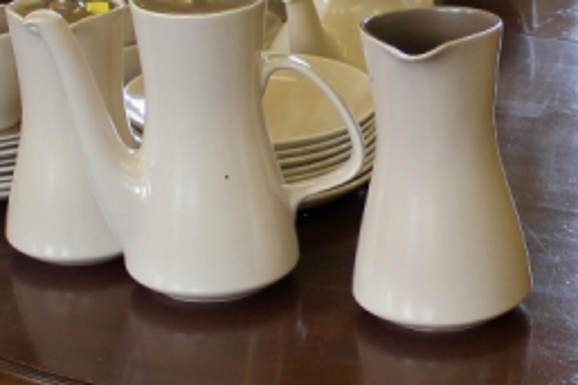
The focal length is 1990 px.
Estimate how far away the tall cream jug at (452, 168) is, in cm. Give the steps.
Opposite edges: (437, 6), (437, 332)
True span ≈ 18.3 cm
Apparent span = 332 - 6 = 326 px
Distance = focal length · true span / apparent span = 1990 · 18.3 / 326 = 111.7 cm
